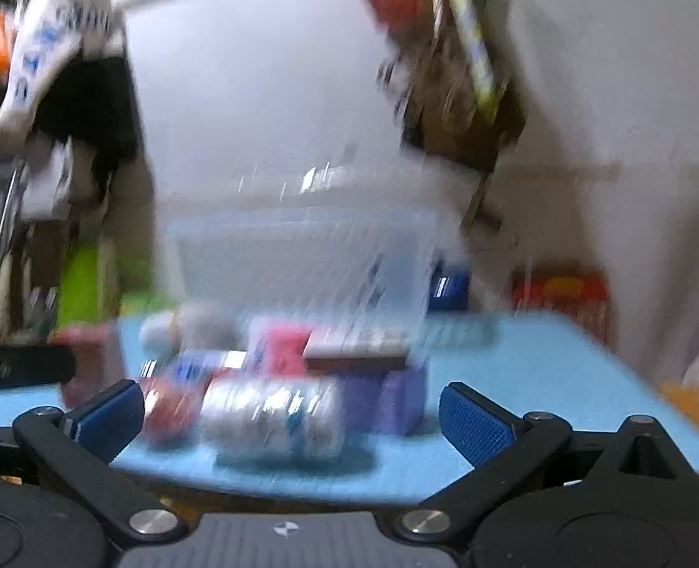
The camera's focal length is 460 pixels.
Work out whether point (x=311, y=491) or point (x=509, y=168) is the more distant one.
Point (x=509, y=168)
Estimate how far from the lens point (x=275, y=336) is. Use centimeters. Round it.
31 centimeters
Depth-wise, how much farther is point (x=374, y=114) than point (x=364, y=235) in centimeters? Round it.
77 centimeters
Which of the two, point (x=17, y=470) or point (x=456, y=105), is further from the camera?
Point (x=456, y=105)
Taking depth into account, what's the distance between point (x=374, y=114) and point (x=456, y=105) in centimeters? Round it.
33 centimeters
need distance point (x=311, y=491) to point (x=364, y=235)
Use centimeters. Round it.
25 centimeters
